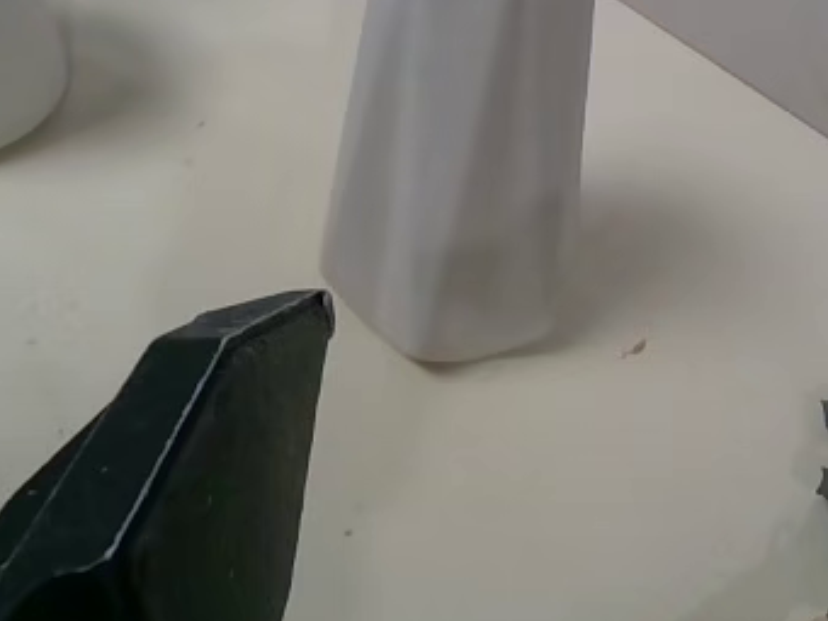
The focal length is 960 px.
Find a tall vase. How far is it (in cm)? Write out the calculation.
Position in the image: (464, 93)
Edges: (355, 70), (584, 112)
Size in the image = sqrt((584 - 355)^2 + (112 - 70)^2) = 233 px
Physical size: about 5.7 cm
Depth = focal length * physical size / size in the image = 960 * 5.7 / 233 = 23.5 cm
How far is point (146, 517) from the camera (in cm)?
6.0
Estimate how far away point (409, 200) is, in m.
0.240
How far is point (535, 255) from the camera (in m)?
0.259
